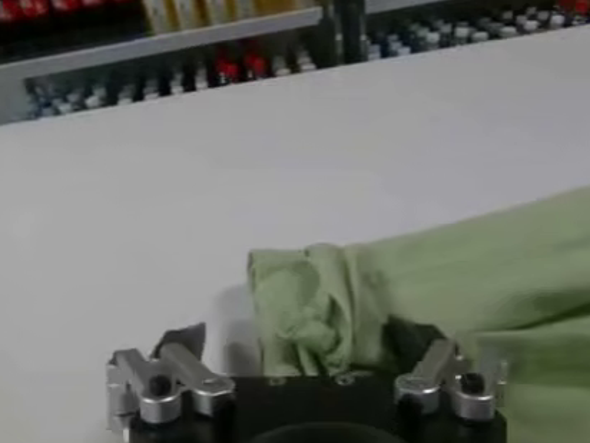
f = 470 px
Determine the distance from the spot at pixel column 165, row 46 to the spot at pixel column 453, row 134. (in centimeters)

My estimate is 95.4 centimeters.

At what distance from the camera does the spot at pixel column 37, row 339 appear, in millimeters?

Maybe 264 millimeters.

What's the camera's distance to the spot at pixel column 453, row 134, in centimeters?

Looks like 40.8 centimeters.

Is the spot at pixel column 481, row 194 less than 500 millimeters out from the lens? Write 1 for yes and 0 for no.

1

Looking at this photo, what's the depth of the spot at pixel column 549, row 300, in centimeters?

Looks like 24.6 centimeters.

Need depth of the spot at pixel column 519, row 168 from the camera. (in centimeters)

Somewhere near 35.6 centimeters.

